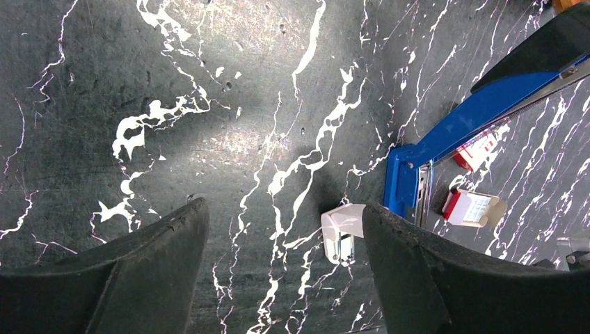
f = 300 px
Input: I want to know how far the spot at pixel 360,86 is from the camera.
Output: ~229 millimeters.
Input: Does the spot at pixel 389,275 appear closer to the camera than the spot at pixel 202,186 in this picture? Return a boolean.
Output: True
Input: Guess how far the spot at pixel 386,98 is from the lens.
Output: ~244 millimeters.
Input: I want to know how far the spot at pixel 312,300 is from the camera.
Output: ~306 millimeters.
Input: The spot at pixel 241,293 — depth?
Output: ~262 millimeters.
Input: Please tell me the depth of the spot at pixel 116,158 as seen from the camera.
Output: ~178 millimeters.
